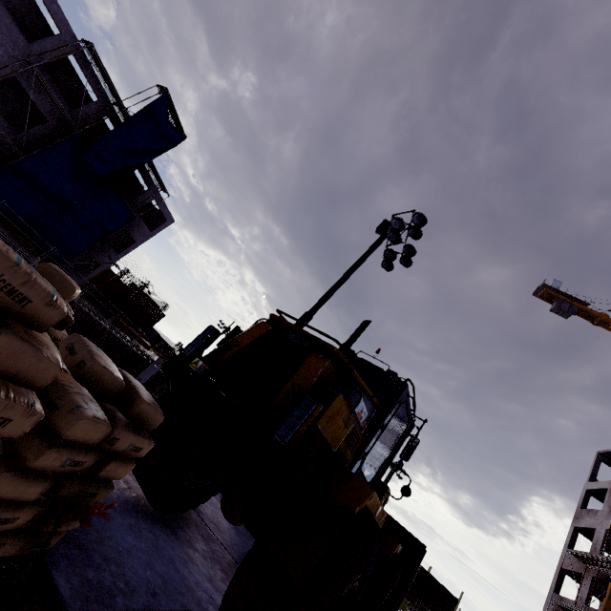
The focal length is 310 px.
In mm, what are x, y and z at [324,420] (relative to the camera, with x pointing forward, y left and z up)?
(3213, -196, -1210)

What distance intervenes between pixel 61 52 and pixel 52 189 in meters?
9.08

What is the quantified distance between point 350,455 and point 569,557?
3842 centimetres

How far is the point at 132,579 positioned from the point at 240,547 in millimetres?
3992

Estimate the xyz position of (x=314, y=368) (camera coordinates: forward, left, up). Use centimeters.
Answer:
(348, -10, -72)

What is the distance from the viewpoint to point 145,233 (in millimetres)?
32344

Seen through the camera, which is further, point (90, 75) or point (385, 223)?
point (90, 75)

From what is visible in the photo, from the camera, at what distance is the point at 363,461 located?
519 centimetres

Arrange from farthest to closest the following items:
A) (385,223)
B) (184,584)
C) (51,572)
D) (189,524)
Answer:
(385,223), (189,524), (184,584), (51,572)

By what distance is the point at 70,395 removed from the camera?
1.96m

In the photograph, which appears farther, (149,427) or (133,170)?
(133,170)

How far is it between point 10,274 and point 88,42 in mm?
29345

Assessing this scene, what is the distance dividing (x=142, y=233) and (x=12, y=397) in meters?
35.4

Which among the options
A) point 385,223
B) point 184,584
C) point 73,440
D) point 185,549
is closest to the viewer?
point 73,440

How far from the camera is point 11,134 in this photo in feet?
68.6

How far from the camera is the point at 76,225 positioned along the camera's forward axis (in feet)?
83.0

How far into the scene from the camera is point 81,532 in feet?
9.78

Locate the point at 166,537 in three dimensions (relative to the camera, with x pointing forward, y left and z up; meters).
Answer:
(4.22, 1.92, -3.20)

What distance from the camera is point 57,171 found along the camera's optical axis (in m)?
22.5

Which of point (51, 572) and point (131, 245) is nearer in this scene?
point (51, 572)

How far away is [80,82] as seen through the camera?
25.2 m

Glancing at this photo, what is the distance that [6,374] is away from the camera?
1.37 meters

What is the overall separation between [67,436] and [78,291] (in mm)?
1695
